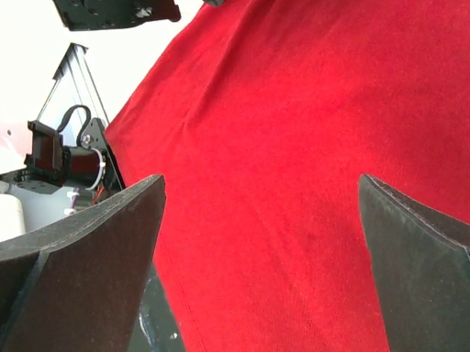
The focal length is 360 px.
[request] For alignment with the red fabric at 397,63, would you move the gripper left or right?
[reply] right
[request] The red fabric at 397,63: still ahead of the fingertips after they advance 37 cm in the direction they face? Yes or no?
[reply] no
